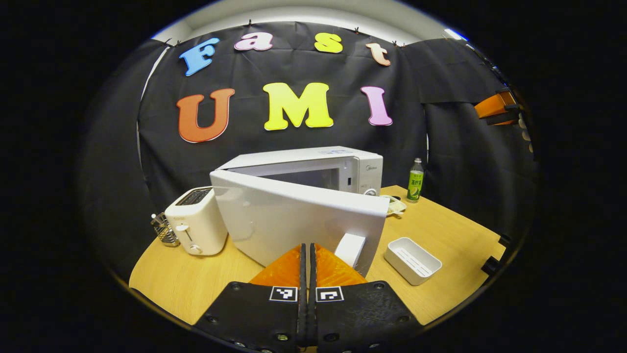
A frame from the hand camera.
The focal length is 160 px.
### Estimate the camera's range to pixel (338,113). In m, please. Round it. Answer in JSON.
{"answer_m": 0.76}

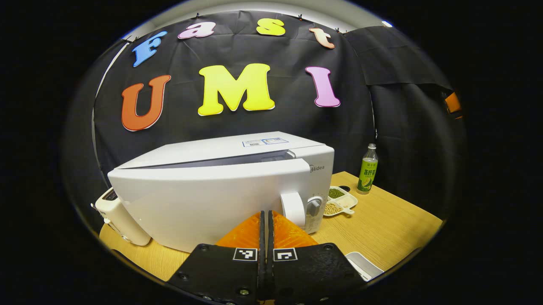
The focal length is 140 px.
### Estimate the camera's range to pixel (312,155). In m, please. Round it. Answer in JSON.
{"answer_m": 0.19}

